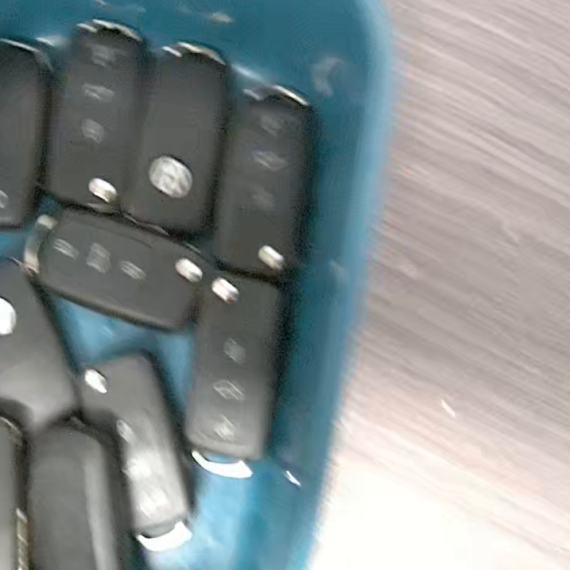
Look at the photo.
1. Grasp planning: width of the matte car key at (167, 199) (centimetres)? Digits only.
3.1
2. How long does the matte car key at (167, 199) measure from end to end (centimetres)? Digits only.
6.8
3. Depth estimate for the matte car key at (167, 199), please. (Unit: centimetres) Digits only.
19.9
